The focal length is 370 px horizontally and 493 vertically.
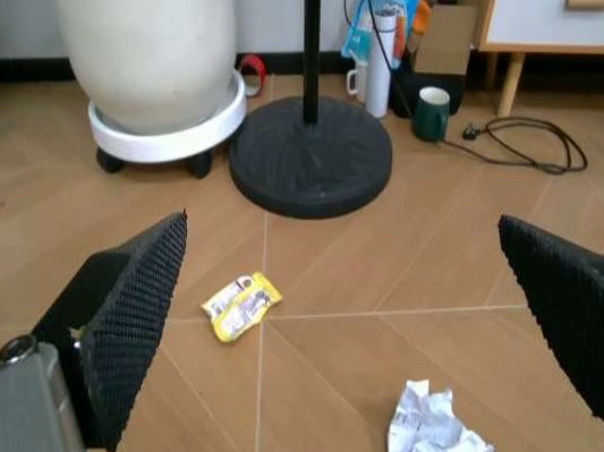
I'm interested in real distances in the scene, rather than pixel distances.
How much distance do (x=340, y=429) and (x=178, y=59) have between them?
621 millimetres

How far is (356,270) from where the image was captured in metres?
0.721

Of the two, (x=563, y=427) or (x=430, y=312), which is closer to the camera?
(x=563, y=427)

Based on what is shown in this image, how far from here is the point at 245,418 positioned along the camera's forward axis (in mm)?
543

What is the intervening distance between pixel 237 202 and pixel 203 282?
7.81 inches

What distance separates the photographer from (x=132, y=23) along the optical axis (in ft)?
2.290

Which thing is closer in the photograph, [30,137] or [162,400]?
[162,400]

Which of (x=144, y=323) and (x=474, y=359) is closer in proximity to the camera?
(x=144, y=323)

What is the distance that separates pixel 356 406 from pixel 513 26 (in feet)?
2.836

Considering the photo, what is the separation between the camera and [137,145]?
32.46 inches

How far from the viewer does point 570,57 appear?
1.289 m

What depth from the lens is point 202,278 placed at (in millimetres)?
713

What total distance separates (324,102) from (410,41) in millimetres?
294

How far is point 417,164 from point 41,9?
1.257 metres

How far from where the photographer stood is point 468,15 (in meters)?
0.951

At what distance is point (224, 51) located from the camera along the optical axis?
2.770 ft

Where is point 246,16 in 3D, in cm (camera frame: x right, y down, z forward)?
(-18.6, -53.2, 122.2)

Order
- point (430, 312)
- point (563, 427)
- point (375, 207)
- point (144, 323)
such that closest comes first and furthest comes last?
1. point (144, 323)
2. point (563, 427)
3. point (430, 312)
4. point (375, 207)

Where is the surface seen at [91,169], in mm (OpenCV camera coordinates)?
(-545, -110, 941)

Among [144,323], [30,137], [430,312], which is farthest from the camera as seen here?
[30,137]

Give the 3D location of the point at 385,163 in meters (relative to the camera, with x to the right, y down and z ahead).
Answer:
(0.205, -0.114, 0.881)

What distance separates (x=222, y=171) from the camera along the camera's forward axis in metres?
0.934

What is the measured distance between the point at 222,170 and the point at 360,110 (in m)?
0.405
